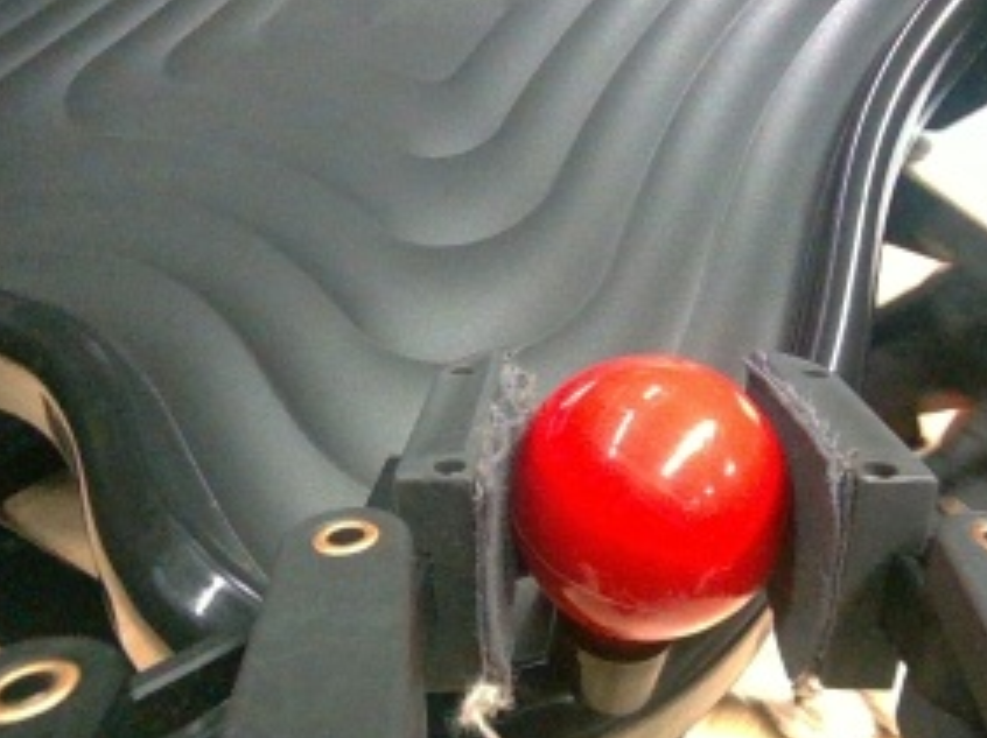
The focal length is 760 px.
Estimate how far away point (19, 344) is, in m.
0.145
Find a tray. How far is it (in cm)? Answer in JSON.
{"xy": [348, 183], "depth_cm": 18.7}
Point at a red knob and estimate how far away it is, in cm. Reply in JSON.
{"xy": [649, 494], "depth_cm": 7.8}
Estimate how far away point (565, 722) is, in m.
0.095
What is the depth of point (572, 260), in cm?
17.6
